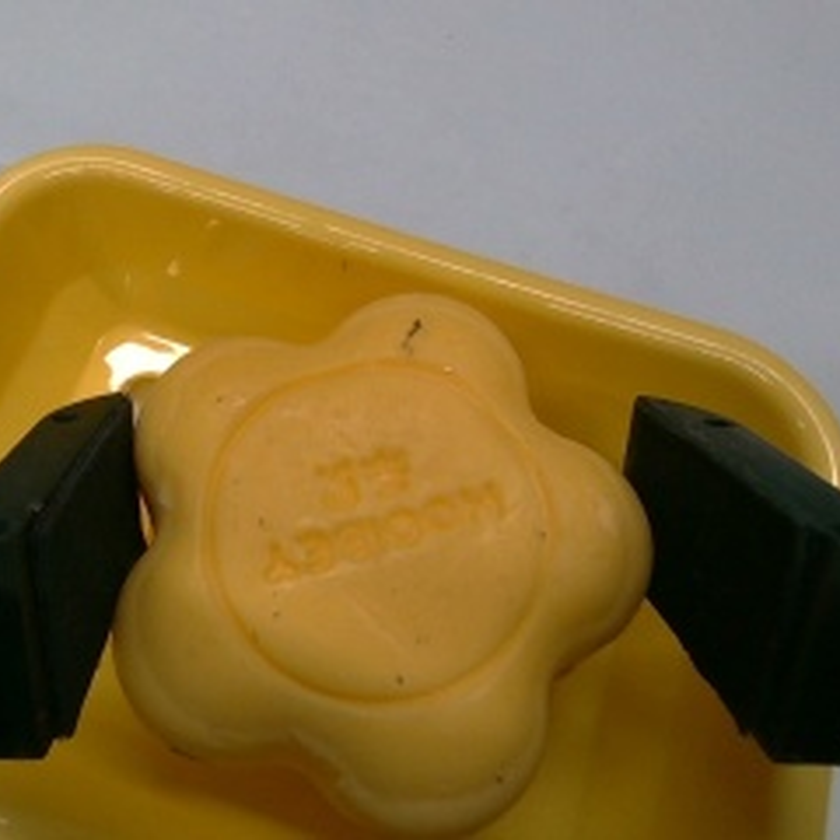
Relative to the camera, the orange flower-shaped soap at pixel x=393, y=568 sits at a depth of 0.074 metres.
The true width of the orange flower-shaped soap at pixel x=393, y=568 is 0.051 metres.
